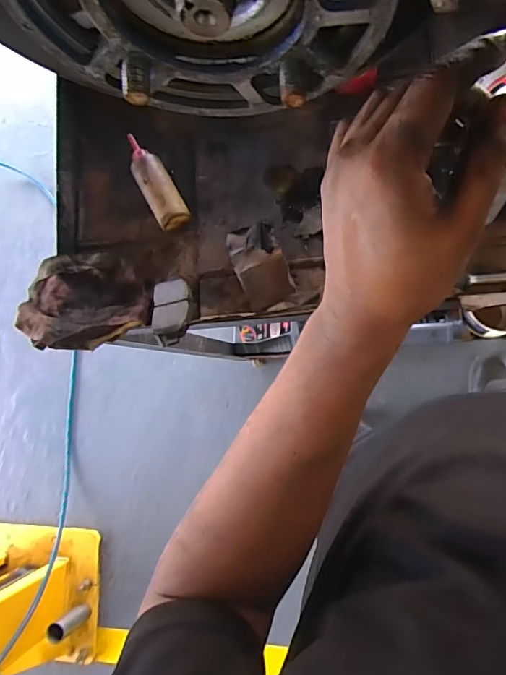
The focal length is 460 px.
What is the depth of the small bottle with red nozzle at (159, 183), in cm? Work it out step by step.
Opposite edges: (128, 134), (179, 228)
True size ≈ 14.8 cm
Size in the image = √((179 - 128)² + (228 - 134)²) = 107 px
Distance from the camera = focal length · true size / size in the image = 460 · 14.8 / 107 = 63.6 cm
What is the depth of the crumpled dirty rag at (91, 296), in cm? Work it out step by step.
Opposite edges: (19, 305), (150, 304)
True size ≈ 18.1 cm
Size in the image = √((150 - 19)² + (305 - 304)²) = 131 px
Distance from the camera = focal length · true size / size in the image = 460 · 18.1 / 131 = 63.6 cm
